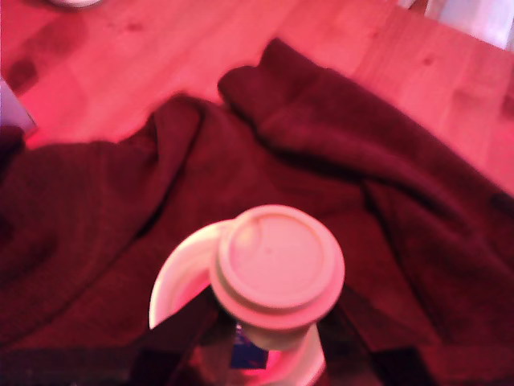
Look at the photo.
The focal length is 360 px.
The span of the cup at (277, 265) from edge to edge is 0.035 m.
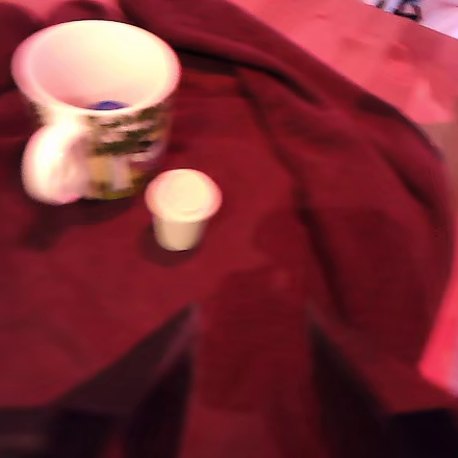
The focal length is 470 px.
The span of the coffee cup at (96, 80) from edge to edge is 0.076 m.
